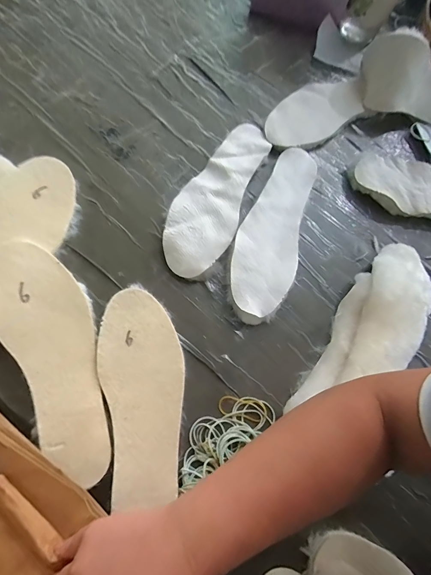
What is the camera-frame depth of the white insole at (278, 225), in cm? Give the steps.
Edge pixels: (287, 149), (251, 324)
Actual size across the line of sight ≈ 25.2 cm
Size in pixels = √((287 - 251)² + (324 - 149)²) = 179 px
Focal length ≈ 300 px
Depth = focal length × actual size / size in pixels = 300 × 25.2 / 179 = 42.2 cm
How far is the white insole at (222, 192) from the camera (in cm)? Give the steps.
Edge pixels: (247, 123), (177, 276)
Actual size across the line of sight ≈ 24.1 cm
Size in pixels = √((247 - 177)² + (276 - 123)²) = 168 px
Depth = focal length × actual size / size in pixels = 300 × 24.1 / 168 = 43.0 cm
